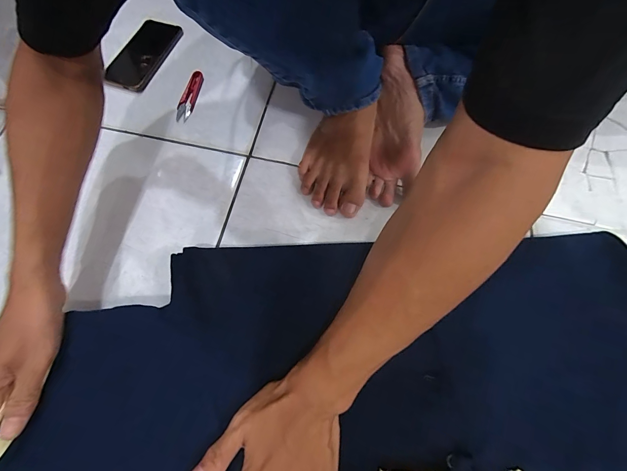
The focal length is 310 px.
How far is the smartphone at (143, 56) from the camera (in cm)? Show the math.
Opposite edges: (165, 23), (119, 87)
Physical span parallel to the image plane ≈ 14.2 cm
Span in the image = sqrt((165 - 119)^2 + (87 - 23)^2) = 79 px
Depth = focal length * physical span / span in the image = 310 * 14.2 / 79 = 55.7 cm
